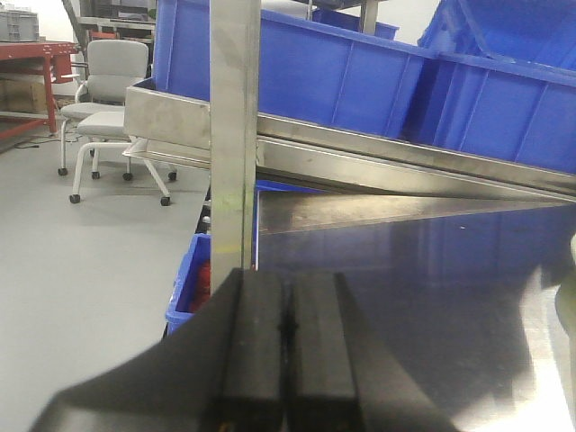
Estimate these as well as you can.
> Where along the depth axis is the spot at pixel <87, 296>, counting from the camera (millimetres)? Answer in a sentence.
The distance from the camera to the spot at pixel <87, 296> is 1634 millimetres.
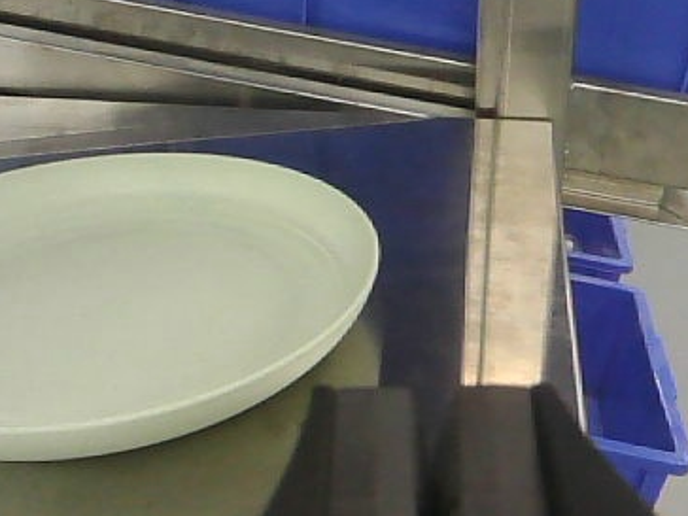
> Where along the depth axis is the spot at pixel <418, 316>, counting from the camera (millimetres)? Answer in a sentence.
The distance from the camera to the spot at pixel <418, 316> is 402 millimetres.
